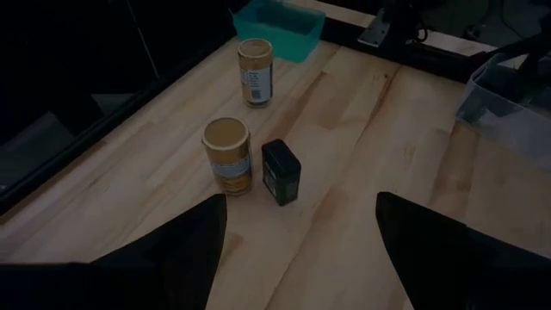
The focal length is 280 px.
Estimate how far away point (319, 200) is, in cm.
41.6
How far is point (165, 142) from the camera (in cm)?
48.4
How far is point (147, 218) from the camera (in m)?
0.398
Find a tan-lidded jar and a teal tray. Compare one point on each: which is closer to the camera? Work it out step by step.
Tan-lidded jar: at (255, 51), depth ≈ 46.1 cm
Teal tray: at (278, 21), depth ≈ 70.9 cm
Comparison: 46.1 < 70.9
Answer: tan-lidded jar
